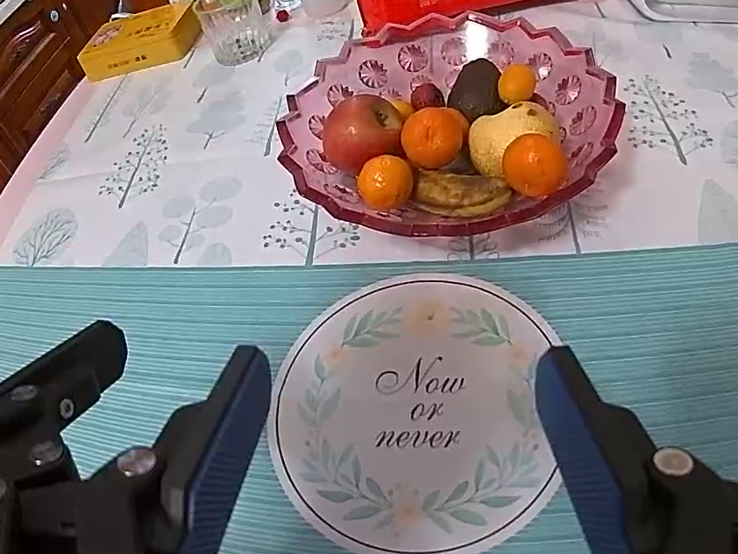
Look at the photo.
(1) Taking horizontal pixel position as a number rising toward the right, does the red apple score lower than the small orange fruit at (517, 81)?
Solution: yes
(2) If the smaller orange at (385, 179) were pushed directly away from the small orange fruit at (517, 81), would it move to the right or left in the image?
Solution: left
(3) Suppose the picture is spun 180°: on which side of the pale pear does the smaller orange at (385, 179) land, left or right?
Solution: right
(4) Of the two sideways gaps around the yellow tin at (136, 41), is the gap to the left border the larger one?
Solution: no
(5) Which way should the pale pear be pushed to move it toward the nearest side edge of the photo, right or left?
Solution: right
